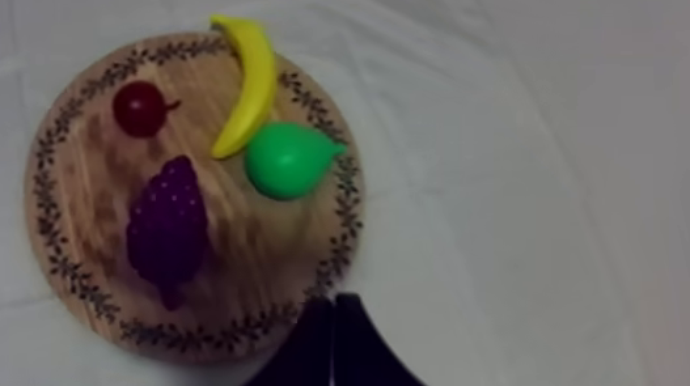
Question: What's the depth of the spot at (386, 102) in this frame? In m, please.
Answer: 0.492 m

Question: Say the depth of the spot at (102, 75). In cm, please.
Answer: 41.7 cm

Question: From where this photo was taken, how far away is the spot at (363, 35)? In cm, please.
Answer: 50.7 cm

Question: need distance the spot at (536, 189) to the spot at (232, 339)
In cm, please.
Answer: 33.9 cm

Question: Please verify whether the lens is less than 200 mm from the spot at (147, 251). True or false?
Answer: false

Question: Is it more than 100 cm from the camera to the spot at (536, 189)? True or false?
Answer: false

